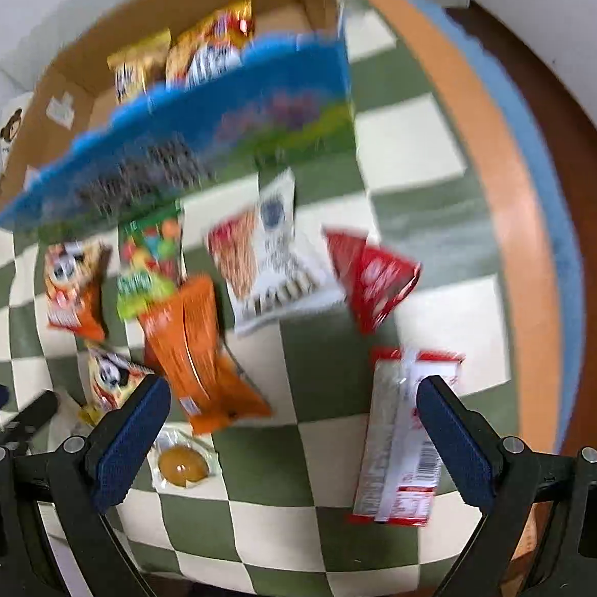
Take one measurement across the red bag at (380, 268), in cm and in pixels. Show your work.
True span ≈ 4.7 cm
Edges: (341, 284), (407, 257)
Apparent span = √((407 − 341)² + (284 − 257)²) = 71 px
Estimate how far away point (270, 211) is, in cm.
20.7
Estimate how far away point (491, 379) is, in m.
0.179
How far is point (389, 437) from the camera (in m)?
0.187
